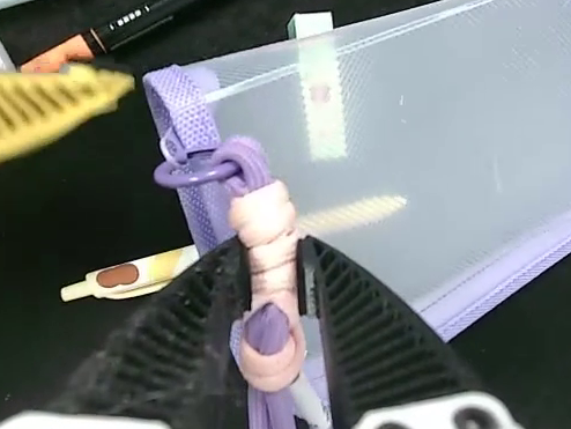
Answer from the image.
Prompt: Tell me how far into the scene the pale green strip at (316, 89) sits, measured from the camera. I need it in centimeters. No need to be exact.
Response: About 19 cm

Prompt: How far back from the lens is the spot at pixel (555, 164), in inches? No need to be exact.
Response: About 9 in

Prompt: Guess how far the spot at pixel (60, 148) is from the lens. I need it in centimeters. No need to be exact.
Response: About 21 cm

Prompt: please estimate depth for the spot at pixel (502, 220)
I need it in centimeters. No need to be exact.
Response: About 23 cm

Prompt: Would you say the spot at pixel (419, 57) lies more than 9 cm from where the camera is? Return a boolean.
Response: True

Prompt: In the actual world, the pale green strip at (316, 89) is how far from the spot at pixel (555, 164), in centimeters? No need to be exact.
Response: About 12 cm

